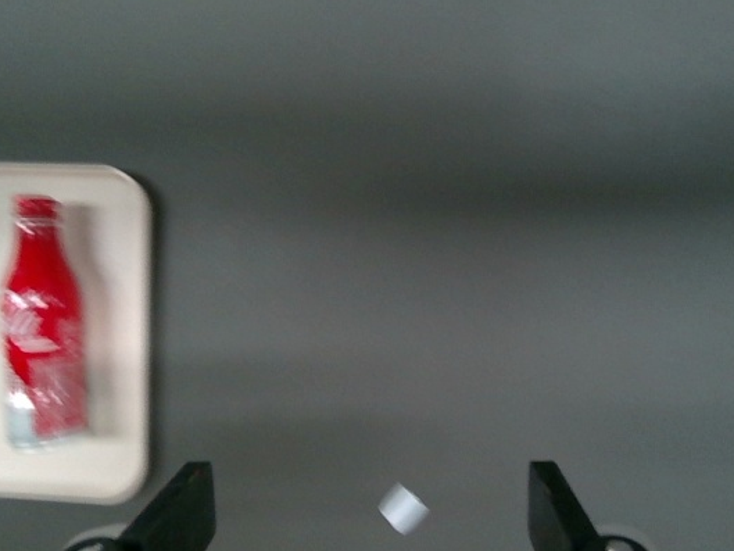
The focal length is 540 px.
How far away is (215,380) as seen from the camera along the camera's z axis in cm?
42.9

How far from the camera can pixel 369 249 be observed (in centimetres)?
41.8

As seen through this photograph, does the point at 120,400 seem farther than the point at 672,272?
Yes

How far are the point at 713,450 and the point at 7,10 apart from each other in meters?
0.656

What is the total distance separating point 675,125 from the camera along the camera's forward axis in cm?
39.3

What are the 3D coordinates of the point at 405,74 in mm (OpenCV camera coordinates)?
(30, -156, 416)

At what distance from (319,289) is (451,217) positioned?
11.7 cm

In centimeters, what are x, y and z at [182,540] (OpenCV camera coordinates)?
(-4.2, 6.0, 12.2)

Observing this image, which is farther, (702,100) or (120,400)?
(120,400)

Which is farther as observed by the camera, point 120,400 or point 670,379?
point 120,400

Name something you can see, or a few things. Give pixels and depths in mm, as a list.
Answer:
- bottle [39, 321]: 400 mm

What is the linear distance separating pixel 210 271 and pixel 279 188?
86 mm

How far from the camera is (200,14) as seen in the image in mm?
434

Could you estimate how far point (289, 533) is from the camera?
1.394 feet

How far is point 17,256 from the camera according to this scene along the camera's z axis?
1.325 feet

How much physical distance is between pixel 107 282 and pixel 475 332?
0.962ft

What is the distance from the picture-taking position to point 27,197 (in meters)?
0.413

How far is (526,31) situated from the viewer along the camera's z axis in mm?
406
